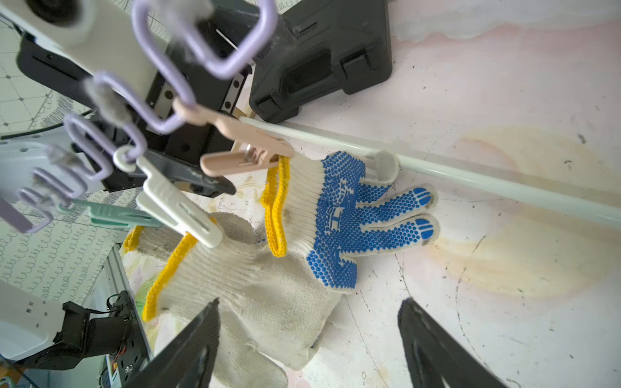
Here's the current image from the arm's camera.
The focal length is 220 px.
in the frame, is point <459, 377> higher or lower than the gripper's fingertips lower
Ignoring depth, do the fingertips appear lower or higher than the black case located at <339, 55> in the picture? lower
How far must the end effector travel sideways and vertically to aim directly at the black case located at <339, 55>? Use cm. right 3.9, up 10.7
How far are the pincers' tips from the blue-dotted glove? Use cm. 9.5
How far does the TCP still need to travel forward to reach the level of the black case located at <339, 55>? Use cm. 26.5
